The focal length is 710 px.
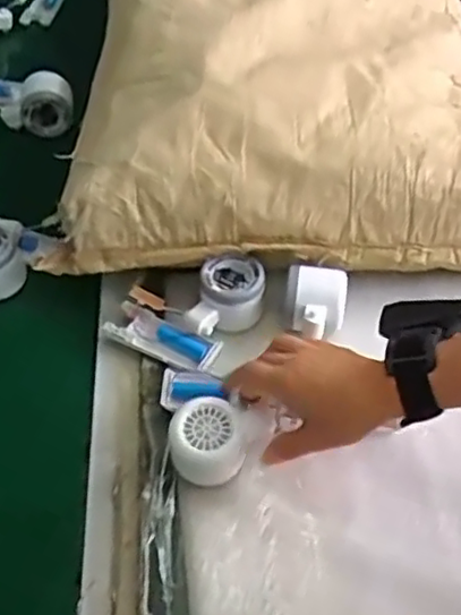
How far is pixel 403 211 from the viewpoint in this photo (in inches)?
25.14

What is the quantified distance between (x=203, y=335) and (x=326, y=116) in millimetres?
226

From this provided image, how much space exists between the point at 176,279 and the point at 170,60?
0.208 m

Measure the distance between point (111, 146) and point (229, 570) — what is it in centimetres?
38.0

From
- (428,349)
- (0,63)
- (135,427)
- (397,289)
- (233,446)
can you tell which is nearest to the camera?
(428,349)

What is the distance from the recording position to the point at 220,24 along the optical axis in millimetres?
723

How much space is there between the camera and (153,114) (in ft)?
2.159

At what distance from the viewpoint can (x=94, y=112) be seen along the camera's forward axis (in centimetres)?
69.0

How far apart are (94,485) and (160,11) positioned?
1.608ft

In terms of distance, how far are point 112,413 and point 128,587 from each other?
0.500ft

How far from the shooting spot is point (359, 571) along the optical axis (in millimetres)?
524

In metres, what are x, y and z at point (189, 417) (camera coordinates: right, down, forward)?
(-0.031, 0.084, 0.538)

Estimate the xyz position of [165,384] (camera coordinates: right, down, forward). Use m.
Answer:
(-0.055, 0.066, 0.608)

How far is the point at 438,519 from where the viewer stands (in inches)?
21.37

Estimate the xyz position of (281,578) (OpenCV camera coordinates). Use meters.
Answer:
(0.038, 0.202, 0.517)

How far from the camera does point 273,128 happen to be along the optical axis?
0.634m

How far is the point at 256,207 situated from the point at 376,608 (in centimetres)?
34.2

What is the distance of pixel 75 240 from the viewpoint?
0.638 meters

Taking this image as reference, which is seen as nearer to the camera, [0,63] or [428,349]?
[428,349]

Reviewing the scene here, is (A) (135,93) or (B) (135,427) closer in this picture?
(B) (135,427)

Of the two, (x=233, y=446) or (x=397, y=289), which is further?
(x=397, y=289)

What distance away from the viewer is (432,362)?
468 millimetres

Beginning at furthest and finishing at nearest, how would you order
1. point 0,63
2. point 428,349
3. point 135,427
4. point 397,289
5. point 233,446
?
point 0,63, point 397,289, point 135,427, point 233,446, point 428,349
